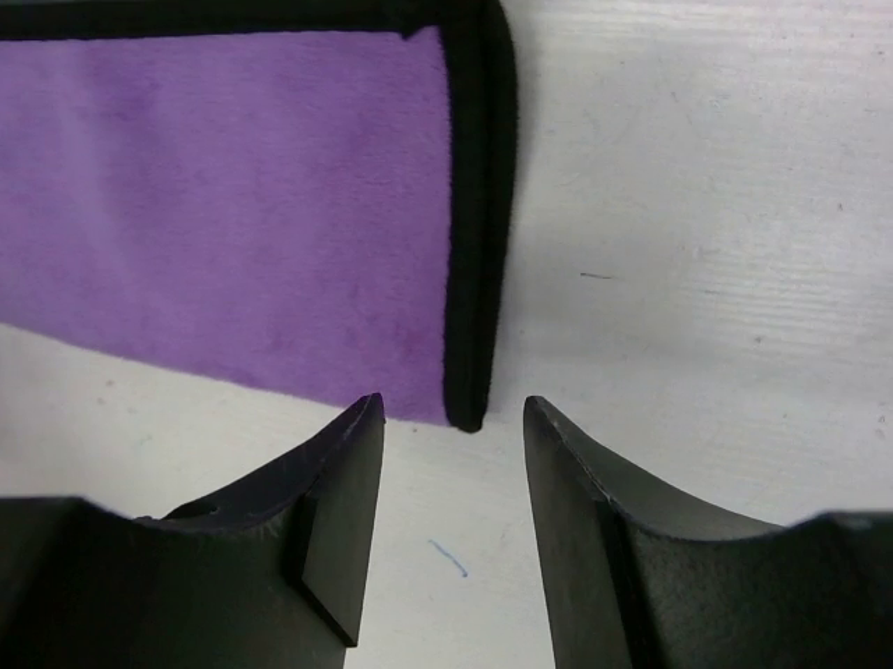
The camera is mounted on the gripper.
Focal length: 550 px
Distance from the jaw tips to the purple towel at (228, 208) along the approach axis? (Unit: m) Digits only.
0.087

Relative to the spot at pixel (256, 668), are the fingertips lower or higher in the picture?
higher

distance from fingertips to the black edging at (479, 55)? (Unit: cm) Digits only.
9.9

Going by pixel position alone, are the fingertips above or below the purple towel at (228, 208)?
below

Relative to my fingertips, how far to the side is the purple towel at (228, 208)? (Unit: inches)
3.3 left

